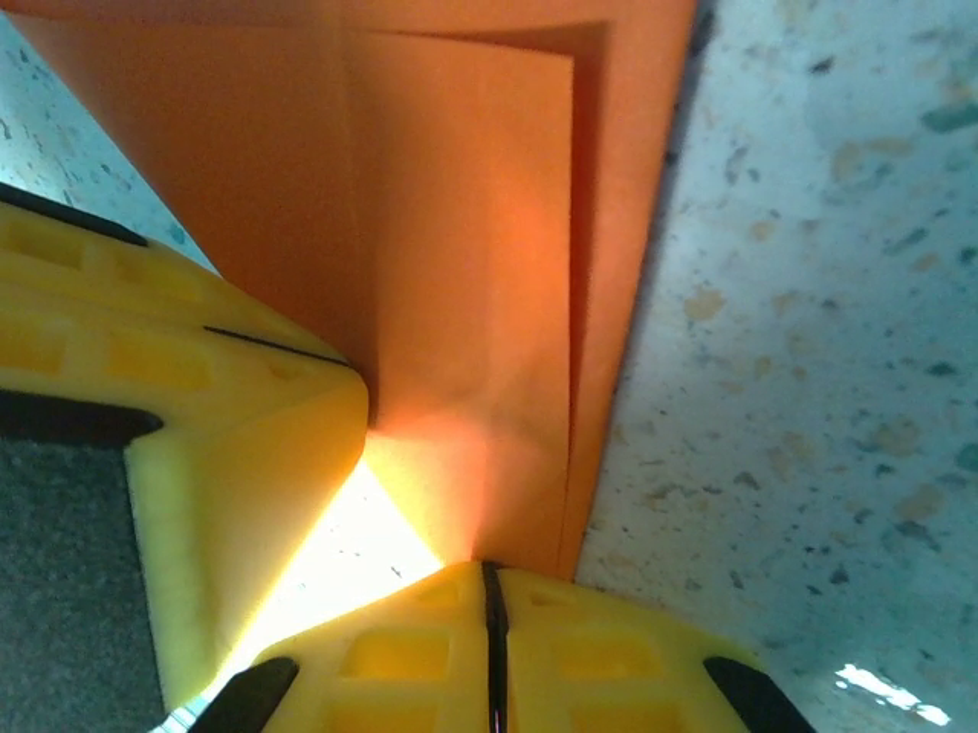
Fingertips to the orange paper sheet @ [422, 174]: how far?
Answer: It measures 6.4 centimeters.
